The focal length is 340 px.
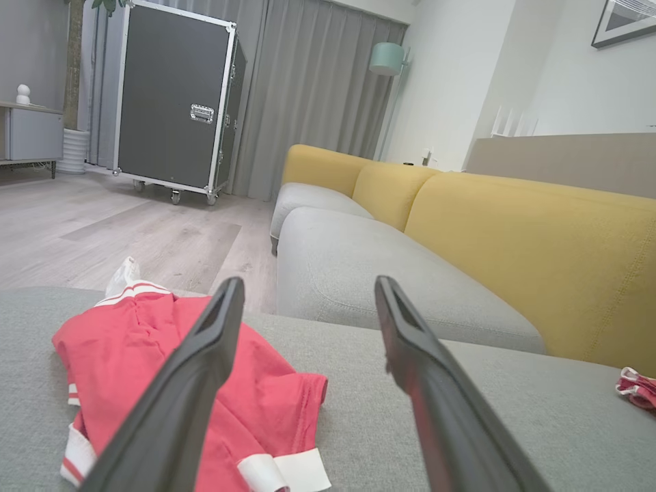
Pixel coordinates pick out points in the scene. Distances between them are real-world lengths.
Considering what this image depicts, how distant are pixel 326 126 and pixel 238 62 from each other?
3.730 feet

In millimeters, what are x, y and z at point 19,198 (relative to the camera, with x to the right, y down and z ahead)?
(-1738, -273, 1745)

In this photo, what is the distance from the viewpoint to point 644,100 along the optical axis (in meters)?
1.286

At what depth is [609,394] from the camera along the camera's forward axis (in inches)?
17.96

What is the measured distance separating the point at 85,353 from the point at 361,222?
1.269m

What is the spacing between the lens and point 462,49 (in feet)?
7.316

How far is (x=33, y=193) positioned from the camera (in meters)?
1.883

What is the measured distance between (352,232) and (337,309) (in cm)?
55.0

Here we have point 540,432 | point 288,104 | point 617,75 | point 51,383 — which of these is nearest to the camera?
point 51,383

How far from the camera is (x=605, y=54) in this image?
58.84 inches

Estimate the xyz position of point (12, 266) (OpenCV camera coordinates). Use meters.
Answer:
(-1.088, 0.067, 1.057)

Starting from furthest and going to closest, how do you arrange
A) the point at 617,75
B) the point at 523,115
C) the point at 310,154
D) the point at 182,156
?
the point at 310,154
the point at 182,156
the point at 523,115
the point at 617,75

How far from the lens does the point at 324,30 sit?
331.3cm

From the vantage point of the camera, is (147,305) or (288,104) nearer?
(147,305)

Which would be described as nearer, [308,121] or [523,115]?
[523,115]

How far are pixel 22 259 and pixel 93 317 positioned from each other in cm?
124.9

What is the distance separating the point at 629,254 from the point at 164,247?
1.656 metres

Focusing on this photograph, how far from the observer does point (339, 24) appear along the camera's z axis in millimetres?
3324

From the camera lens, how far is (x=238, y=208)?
112.48 inches

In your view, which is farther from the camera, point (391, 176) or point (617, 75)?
point (391, 176)

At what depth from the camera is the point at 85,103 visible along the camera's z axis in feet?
9.371

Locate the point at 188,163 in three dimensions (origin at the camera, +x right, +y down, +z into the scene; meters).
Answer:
(-1.009, -0.599, 2.394)

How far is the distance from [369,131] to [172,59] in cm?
204.0
